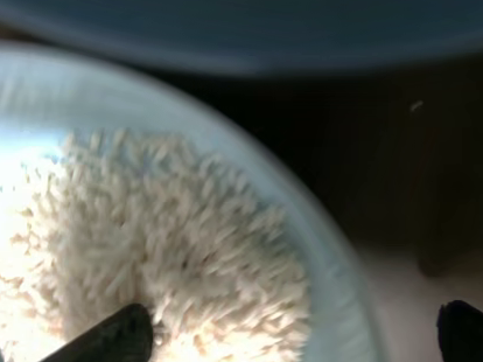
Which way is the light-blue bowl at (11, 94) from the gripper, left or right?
Left

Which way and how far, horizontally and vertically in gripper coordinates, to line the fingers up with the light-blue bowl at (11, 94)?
Left by 63 millimetres, up by 54 millimetres

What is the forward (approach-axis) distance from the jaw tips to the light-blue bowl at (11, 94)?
~14 millimetres

